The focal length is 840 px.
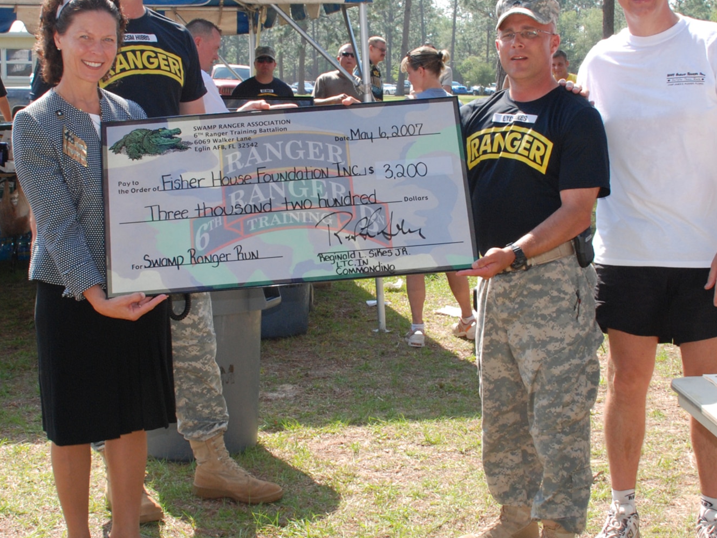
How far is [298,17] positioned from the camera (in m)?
9.61

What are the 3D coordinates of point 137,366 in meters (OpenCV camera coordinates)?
(-0.73, 0.32, 2.78)

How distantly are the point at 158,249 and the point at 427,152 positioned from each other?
0.88m

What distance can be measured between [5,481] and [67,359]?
148 centimetres

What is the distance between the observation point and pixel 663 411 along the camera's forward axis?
4.61 m

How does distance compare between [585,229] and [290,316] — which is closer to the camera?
[585,229]

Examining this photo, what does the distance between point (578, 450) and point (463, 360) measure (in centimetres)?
298

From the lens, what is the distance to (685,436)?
4226 mm

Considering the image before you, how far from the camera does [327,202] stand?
2648mm

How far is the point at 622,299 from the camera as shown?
2.89 m

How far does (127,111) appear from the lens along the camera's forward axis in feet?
9.35

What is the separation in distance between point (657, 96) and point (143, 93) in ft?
6.21

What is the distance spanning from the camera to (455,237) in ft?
8.44

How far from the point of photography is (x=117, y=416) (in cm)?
274

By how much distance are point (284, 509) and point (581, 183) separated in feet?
6.22

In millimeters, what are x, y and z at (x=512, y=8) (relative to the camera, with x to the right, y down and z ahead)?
(479, -812, 2584)

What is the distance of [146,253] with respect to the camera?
8.46 feet

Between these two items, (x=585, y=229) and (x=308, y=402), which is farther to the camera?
(x=308, y=402)

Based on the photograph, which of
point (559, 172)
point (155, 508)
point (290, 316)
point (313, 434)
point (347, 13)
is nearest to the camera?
point (559, 172)

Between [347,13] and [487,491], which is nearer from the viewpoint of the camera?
[487,491]

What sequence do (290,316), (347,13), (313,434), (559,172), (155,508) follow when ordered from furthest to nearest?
(347,13) > (290,316) > (313,434) > (155,508) > (559,172)

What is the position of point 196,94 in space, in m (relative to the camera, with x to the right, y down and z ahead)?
(-0.66, -0.71, 3.44)

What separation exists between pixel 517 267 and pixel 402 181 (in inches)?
18.1
